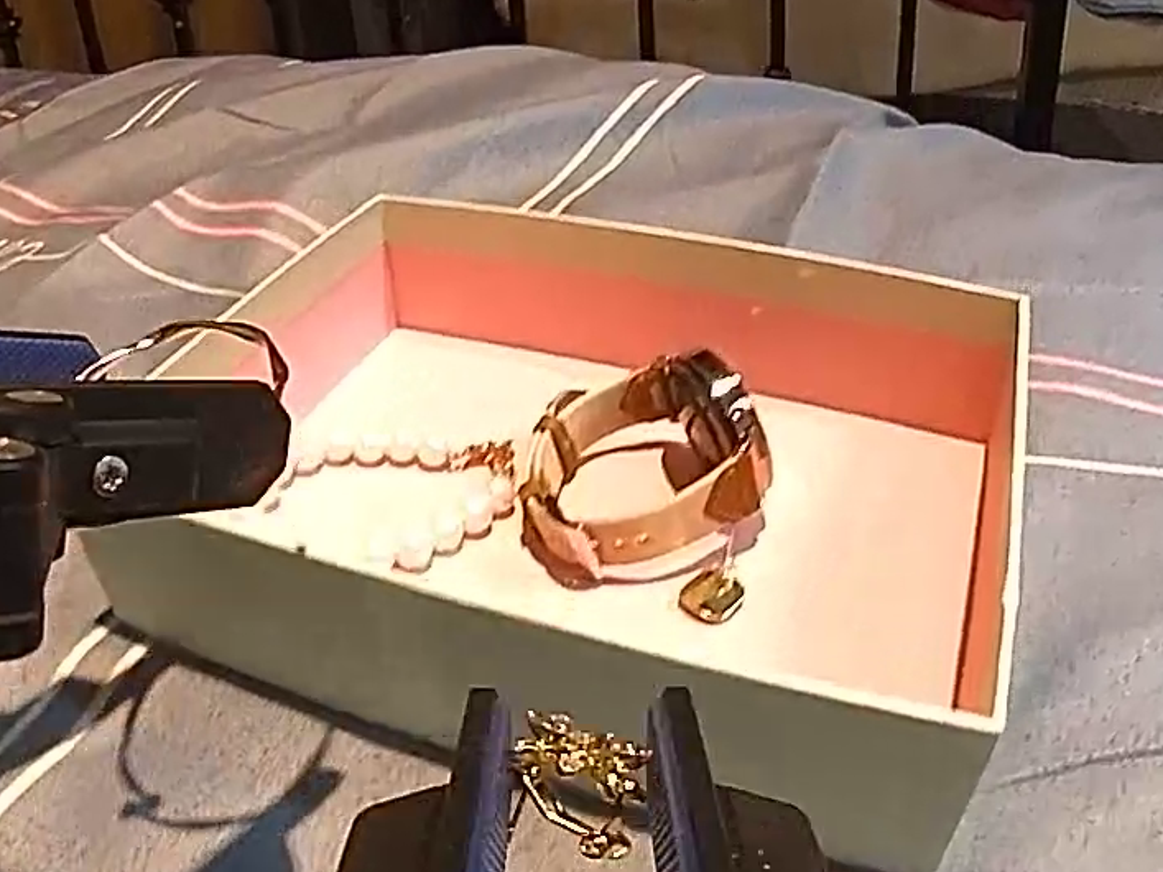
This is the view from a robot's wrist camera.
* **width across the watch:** 5.9cm
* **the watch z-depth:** 24.9cm
